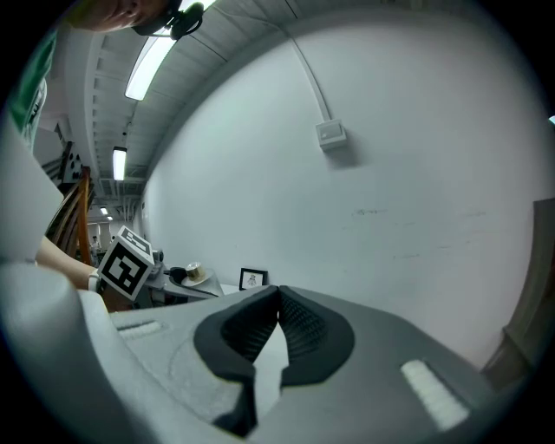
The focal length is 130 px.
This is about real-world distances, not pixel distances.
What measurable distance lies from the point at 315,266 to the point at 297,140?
47.7cm

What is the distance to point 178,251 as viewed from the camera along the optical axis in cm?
106.7

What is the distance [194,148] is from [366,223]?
1182 millimetres

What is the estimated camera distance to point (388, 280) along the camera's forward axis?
0.328 metres

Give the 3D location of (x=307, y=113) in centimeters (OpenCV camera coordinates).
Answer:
(11.3, -42.6, 42.3)

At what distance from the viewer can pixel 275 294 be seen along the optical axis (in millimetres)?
99

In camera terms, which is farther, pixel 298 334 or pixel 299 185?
pixel 299 185

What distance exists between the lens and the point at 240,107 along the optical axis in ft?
1.934

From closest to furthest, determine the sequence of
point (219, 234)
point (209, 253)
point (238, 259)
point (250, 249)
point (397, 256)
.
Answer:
point (397, 256)
point (250, 249)
point (238, 259)
point (219, 234)
point (209, 253)

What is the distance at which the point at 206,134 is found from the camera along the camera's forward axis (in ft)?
2.463

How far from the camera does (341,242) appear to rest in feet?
1.323

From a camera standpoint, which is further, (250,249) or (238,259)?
(238,259)

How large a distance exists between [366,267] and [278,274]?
0.334 m

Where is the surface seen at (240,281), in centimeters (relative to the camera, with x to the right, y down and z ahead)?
(-18.8, 29.7, 60.1)

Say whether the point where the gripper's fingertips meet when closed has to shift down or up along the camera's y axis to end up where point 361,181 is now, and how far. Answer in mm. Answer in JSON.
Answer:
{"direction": "up", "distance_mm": 178}

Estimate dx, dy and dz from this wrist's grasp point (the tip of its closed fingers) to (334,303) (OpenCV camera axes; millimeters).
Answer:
(46, 4, -28)

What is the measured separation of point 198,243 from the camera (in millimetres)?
836

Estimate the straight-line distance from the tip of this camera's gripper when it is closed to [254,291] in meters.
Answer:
0.016

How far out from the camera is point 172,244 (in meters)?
1.151

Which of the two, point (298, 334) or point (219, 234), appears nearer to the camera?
point (298, 334)

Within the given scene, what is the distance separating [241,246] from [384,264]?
59.1 centimetres

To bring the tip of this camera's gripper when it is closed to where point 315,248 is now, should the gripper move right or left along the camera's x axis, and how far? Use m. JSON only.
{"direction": "right", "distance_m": 0.136}

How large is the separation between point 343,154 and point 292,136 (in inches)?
8.36

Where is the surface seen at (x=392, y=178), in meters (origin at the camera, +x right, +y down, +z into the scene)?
(0.345, -0.131, 0.313)

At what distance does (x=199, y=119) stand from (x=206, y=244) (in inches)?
39.63

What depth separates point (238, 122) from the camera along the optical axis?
0.597m

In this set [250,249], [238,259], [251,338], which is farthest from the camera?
[238,259]
